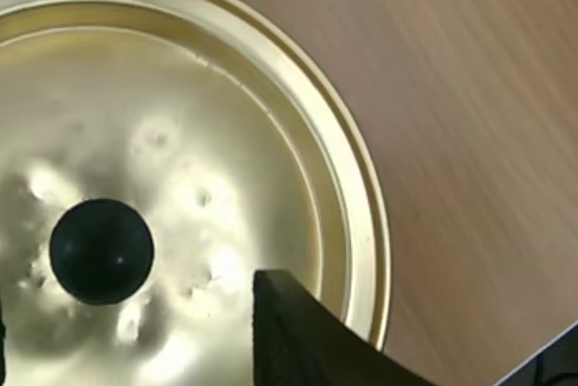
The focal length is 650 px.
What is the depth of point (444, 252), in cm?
27.0
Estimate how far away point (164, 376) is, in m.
0.168
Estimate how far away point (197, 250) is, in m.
0.179
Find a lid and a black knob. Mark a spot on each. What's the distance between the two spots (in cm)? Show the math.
Lid: at (48, 88), depth ~ 18.4 cm
Black knob: at (101, 249), depth ~ 16.3 cm
Gap across the image ~ 4.6 cm
Depth gap = 18.4 - 16.3 = 2.1 cm
Distance = sqrt(gap across the image**2 + depth gap**2) = sqrt(4.6**2 + 2.1**2) = 5.1 cm
